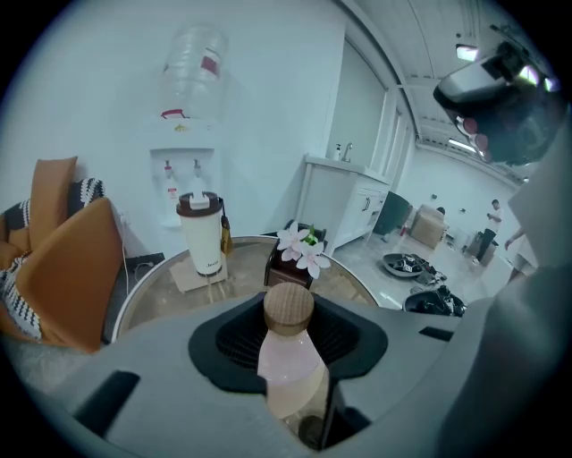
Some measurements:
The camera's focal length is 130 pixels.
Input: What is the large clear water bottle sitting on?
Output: The water dispenser
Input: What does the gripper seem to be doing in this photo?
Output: It seems to be holding or moving a bottle with a round wooden top at a round table.
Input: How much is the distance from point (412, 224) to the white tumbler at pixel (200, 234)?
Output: Around 359.6 cm.
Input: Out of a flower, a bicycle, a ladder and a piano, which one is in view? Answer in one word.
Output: Flower
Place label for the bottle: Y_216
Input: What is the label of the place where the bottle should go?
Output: Y_216
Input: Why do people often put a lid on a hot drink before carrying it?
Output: A lid helps stop the drink from spilling and keeps it warm for longer.
